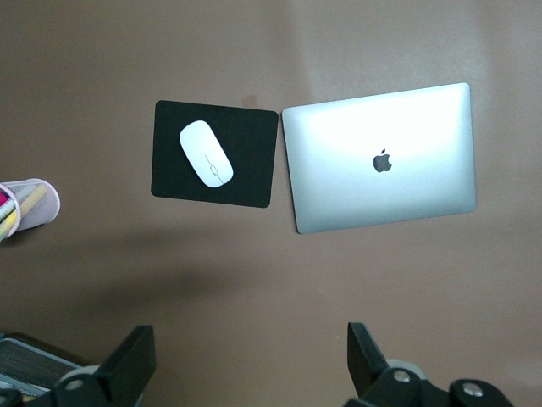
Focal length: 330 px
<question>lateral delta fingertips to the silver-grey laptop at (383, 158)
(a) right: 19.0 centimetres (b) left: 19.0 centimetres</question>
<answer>(a)</answer>
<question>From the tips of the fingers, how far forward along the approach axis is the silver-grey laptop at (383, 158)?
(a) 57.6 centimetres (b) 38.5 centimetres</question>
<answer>(b)</answer>
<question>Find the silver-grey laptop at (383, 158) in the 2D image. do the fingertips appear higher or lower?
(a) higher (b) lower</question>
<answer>(b)</answer>
